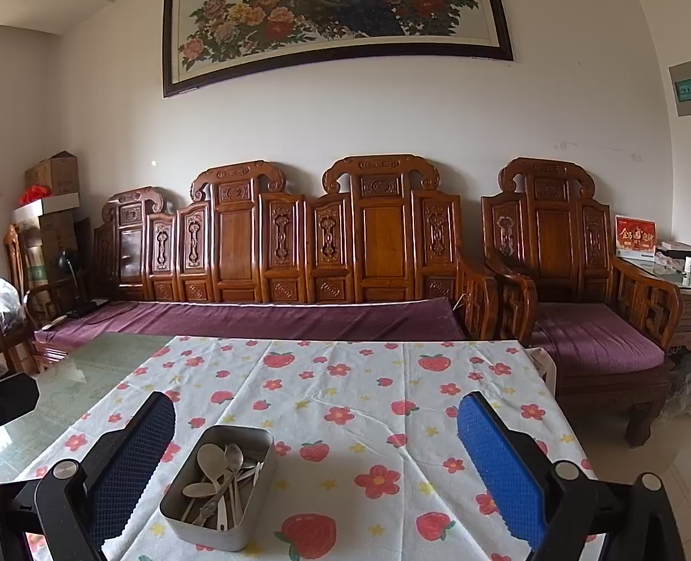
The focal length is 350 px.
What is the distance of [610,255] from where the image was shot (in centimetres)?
132.5

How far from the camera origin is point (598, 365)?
2.832 feet

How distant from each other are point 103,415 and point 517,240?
1625mm

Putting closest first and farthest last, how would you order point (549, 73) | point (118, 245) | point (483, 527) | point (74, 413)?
point (483, 527)
point (74, 413)
point (549, 73)
point (118, 245)

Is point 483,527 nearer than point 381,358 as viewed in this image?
Yes

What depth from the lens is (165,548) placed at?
316mm

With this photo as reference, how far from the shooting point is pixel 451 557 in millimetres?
317

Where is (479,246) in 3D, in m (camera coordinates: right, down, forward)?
(0.616, -0.161, 1.515)

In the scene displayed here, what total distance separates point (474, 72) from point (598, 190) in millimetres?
830

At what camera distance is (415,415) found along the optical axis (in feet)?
2.011

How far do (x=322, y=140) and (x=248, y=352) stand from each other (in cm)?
108.2

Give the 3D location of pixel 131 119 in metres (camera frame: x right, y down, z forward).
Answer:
(-1.237, -0.986, 1.629)

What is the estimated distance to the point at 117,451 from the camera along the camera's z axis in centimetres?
7.1

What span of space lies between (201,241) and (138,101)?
0.998m

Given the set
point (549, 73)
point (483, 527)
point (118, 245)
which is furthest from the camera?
point (118, 245)

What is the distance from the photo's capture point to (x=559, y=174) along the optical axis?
4.467 ft

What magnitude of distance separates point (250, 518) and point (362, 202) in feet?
4.450

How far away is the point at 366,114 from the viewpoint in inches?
58.44

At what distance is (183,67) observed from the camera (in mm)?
1496

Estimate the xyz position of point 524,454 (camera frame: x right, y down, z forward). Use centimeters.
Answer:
(5.0, 4.6, 7.8)

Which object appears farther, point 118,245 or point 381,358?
point 118,245

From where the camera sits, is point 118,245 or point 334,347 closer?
point 334,347

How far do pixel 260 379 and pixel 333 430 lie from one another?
248 mm
